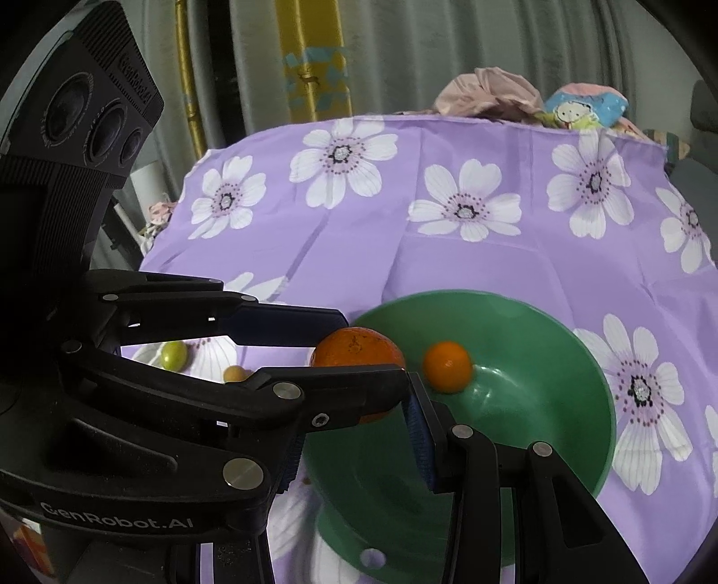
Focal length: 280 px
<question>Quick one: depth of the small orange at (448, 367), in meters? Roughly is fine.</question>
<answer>0.21 meters</answer>
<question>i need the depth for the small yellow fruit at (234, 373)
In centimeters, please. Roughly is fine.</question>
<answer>25 centimeters</answer>
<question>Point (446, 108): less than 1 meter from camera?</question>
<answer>Yes</answer>
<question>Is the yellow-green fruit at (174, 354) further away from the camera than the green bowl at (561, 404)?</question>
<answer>Yes</answer>
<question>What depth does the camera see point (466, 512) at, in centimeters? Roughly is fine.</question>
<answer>4 centimeters</answer>
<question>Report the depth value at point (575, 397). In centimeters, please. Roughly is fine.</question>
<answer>15 centimeters</answer>
